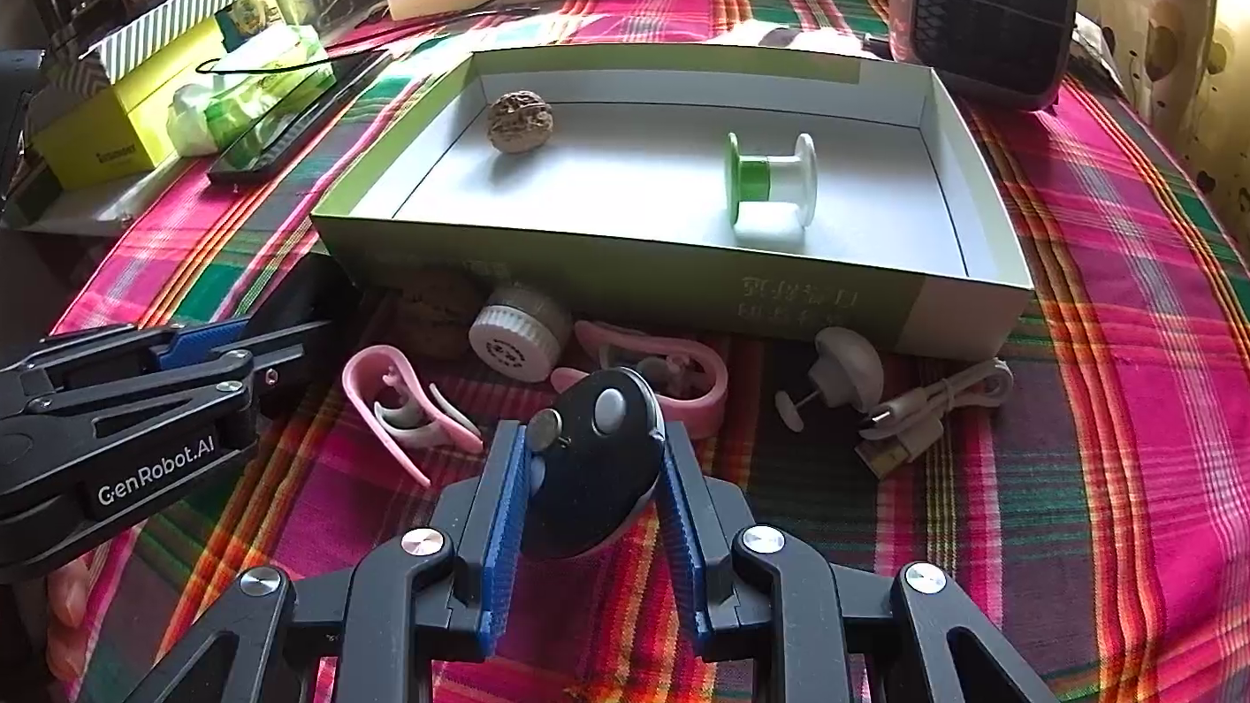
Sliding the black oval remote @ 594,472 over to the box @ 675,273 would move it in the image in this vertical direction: up.
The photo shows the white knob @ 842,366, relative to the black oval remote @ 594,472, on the right.
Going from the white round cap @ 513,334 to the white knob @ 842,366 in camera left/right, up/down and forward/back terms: 8.6 cm right, 0.8 cm down and 1.9 cm back.
